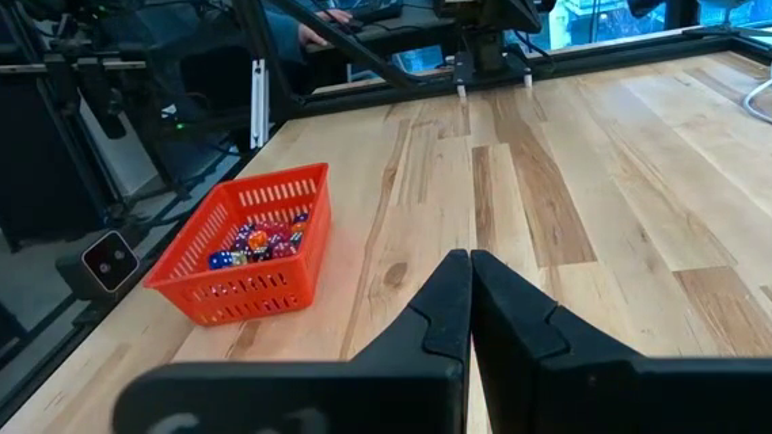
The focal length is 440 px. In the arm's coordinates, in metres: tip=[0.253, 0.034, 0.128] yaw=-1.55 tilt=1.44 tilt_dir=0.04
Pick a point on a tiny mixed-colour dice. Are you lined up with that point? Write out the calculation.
Tiny mixed-colour dice: pixel (257, 243)
Where the gripper would land if lowered vertically: below the image
Offset right in the image ≈ -0.199 m
Offset up in the image ≈ 0.242 m
Image right, in the arm's axes = (cos(yaw), sin(yaw)) = (cos(-1.55), sin(-1.55)) = (0.021, -1.000)
Image up, in the arm's axes = (-sin(yaw), cos(yaw)) = (1.000, 0.021)
Move = offset right · image right + offset up · image up = -0.199 · (0.021, -1.000) + 0.242 · (1.000, 0.021) = (0.238, 0.204) m
Goal = tip + move = (0.253, 0.034) + (0.238, 0.204) = (0.491, 0.238) m
Distance to move = √(0.238² + 0.204²) = 0.313 m
Lined up (within 0.02 m)? 0.313 ≥ 0.02, so no
